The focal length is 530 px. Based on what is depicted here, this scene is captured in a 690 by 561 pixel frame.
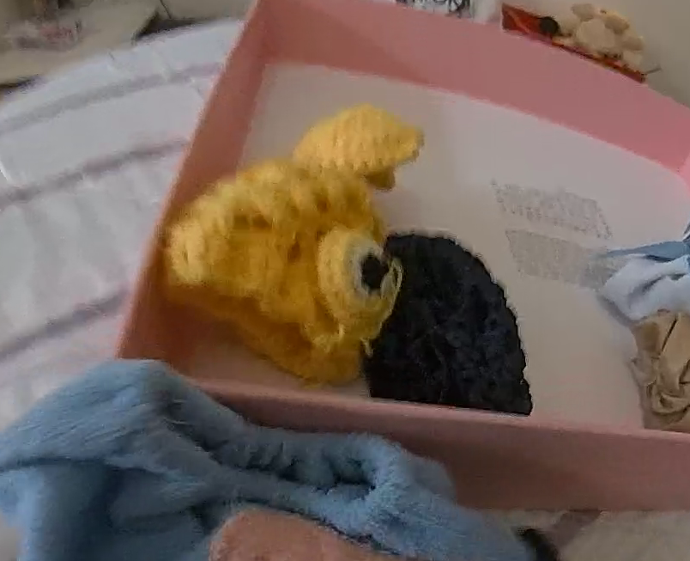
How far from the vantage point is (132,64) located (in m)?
0.257

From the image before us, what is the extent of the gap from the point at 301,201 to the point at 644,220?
203 mm

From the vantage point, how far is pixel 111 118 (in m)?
0.214

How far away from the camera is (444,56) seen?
0.919 feet

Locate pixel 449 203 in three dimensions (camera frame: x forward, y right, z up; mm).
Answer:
(211, 42, 32)

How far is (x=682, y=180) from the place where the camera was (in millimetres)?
311

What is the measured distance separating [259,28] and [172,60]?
0.052 m

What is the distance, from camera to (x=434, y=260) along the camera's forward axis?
0.521ft

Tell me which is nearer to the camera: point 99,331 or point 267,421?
point 267,421

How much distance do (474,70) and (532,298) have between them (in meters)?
0.163

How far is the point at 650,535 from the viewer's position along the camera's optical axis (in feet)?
0.399

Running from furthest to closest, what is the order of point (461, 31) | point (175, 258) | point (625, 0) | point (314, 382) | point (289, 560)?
point (625, 0) → point (461, 31) → point (314, 382) → point (175, 258) → point (289, 560)

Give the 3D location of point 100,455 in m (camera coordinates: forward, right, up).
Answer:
(0.072, -0.037, -0.026)

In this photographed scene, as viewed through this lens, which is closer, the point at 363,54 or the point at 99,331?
the point at 99,331

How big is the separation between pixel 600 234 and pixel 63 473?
227 millimetres

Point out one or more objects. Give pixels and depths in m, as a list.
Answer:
- yellow crochet toy (280, 267): 0.129 m
- beige scrunchie (687, 379): 0.155 m
- pink box (520, 465): 0.108 m

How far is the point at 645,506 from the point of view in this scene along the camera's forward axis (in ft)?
0.414

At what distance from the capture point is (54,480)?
69mm
